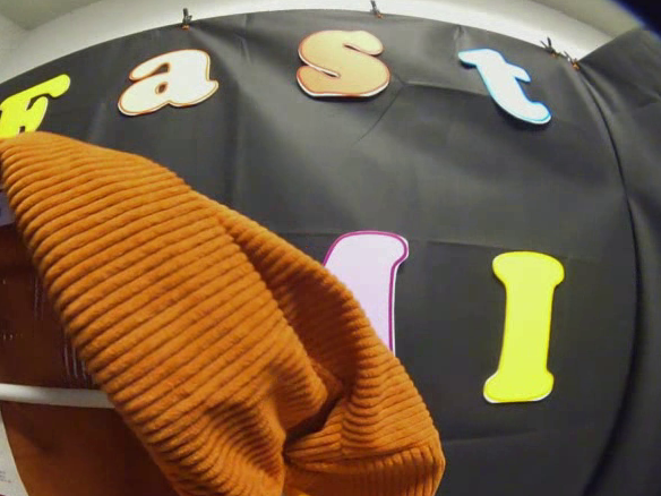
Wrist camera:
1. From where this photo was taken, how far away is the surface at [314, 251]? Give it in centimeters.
58.3
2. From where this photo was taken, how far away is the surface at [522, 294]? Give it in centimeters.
57.3
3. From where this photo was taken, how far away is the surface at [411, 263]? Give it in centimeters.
58.1
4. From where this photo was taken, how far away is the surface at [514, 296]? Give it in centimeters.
57.2
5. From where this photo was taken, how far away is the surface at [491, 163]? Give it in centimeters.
64.9
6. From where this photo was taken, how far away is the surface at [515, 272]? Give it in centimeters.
58.2
